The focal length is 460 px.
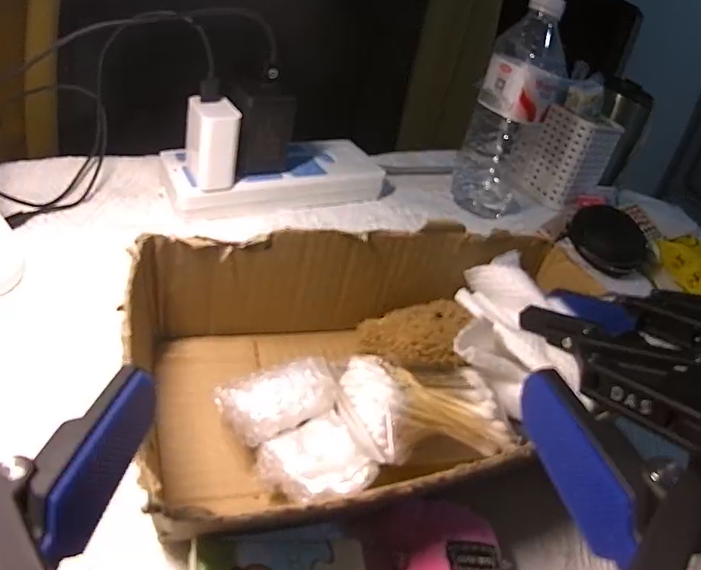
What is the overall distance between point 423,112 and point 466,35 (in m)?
0.225

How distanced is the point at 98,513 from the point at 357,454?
11.4 cm

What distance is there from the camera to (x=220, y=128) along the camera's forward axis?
290 millimetres

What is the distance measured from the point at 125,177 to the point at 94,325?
0.161 metres

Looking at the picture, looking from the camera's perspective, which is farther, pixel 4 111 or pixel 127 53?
pixel 127 53

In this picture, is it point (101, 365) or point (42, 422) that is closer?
point (42, 422)

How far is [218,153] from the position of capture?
30.1cm

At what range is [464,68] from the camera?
3.278ft

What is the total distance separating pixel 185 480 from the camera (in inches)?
7.01

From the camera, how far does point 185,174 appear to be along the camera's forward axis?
1.063ft

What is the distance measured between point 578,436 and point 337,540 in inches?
4.44

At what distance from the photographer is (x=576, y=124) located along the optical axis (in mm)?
439

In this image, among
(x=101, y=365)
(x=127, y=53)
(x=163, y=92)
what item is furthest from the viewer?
(x=163, y=92)

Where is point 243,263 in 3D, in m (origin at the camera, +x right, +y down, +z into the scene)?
(-0.052, -0.010, 0.220)

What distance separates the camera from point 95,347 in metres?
0.218

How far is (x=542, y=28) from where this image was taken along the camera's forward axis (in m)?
0.334

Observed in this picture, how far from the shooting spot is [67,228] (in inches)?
10.91

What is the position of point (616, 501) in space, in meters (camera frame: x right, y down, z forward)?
(0.048, 0.040, 0.067)

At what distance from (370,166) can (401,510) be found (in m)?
0.310

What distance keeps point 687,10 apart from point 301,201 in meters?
2.096

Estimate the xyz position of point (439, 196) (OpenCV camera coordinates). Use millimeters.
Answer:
(90, -88, 455)

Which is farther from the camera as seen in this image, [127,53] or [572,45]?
[572,45]

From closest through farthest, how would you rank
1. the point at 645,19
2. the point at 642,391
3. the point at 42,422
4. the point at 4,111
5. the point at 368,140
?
1. the point at 642,391
2. the point at 42,422
3. the point at 4,111
4. the point at 368,140
5. the point at 645,19
